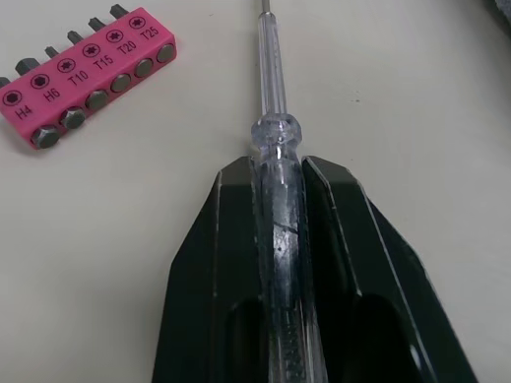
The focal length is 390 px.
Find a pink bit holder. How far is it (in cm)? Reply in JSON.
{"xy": [84, 75], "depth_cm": 11.7}
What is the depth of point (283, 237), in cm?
8.0
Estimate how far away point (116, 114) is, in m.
0.123
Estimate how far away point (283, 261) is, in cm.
7.7
